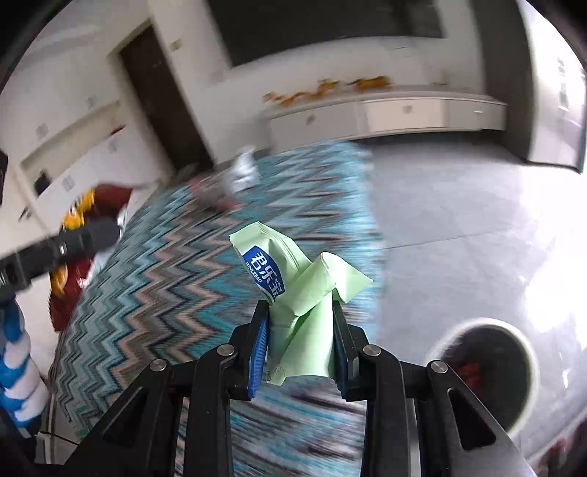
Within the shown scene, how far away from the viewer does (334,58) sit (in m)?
1.094

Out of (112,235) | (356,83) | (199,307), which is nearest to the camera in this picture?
(112,235)

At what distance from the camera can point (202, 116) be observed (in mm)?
1470

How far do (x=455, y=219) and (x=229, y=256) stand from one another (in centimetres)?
91.4

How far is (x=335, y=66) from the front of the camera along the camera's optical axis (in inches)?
44.76

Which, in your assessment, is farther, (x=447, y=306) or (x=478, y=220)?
(x=478, y=220)

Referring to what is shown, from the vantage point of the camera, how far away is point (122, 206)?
0.099 m

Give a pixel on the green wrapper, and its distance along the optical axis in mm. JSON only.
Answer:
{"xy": [301, 290], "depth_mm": 98}

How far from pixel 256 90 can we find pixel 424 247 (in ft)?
4.815

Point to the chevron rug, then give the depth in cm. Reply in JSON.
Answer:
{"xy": [175, 278], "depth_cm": 26.0}

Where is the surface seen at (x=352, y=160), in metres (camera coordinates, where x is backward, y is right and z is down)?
(-0.340, 0.088, -0.145)

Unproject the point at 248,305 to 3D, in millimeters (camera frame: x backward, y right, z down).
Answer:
(-202, -46, 51)

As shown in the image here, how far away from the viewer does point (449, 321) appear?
53.3 centimetres

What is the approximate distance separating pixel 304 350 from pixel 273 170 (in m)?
0.355

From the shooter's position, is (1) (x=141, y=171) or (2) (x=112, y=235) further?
(1) (x=141, y=171)

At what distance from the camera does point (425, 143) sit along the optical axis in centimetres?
127.5

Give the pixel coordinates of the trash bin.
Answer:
[491, 367]

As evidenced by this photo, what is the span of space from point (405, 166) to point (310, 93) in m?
0.798

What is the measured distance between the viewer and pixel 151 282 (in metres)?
0.272

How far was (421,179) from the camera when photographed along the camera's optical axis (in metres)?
1.012
